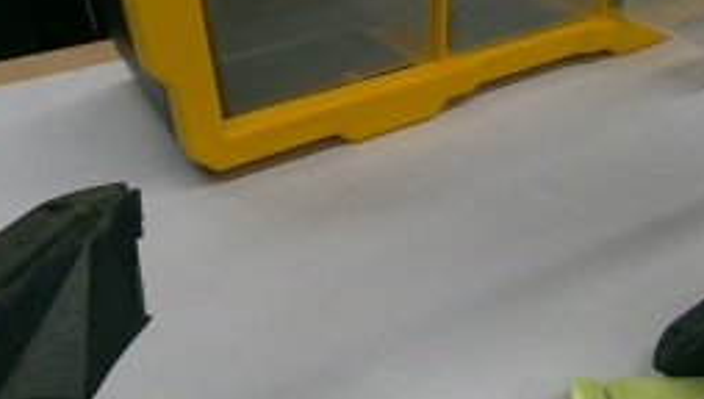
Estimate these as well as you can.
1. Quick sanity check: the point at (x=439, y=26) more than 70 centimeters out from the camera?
No
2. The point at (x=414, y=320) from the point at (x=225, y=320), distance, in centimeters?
6.3 centimeters
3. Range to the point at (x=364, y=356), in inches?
7.5 inches
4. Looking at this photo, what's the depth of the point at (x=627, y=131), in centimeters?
29.7 centimeters
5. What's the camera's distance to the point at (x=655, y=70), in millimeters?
353 millimeters
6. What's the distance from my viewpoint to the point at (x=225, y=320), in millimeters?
206 millimeters
